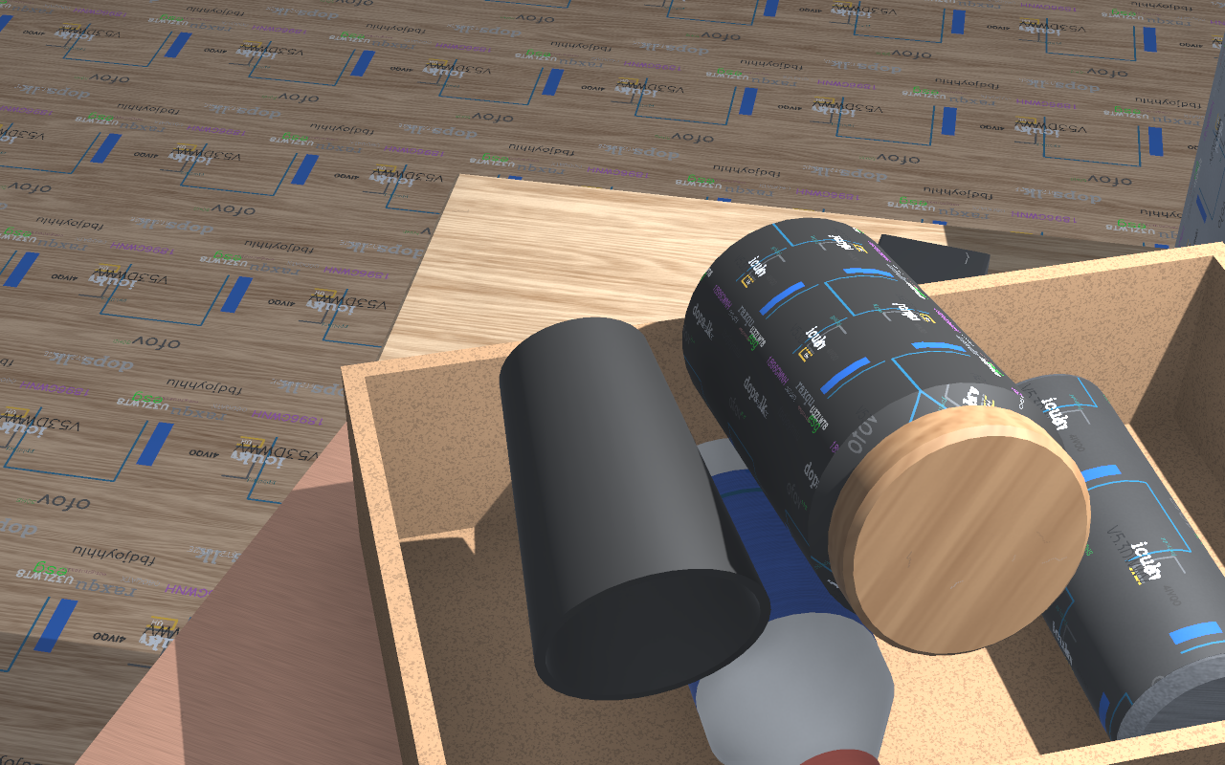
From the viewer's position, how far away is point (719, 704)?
21.50 inches

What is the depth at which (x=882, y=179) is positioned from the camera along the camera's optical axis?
201.6 centimetres

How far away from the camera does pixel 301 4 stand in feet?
7.526

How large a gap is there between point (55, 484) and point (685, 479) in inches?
48.62

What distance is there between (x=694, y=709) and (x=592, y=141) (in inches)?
59.73

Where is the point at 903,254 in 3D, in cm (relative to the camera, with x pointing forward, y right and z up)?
(71.7, 10.7, 4.7)

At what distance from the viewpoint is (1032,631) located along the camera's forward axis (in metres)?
0.621

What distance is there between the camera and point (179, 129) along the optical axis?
6.838ft

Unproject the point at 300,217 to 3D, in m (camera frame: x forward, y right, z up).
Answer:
(1.960, -0.315, 0.166)

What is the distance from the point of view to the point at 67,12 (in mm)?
2276

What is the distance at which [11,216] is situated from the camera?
6.428 feet

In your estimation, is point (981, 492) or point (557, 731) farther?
point (557, 731)

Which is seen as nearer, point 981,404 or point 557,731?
point 981,404

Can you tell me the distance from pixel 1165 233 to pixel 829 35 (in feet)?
1.618

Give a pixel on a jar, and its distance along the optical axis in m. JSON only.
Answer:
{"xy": [885, 439], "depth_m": 0.481}

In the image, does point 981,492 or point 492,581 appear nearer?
point 981,492

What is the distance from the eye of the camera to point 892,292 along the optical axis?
542 millimetres

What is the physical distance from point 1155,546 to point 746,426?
0.436 ft
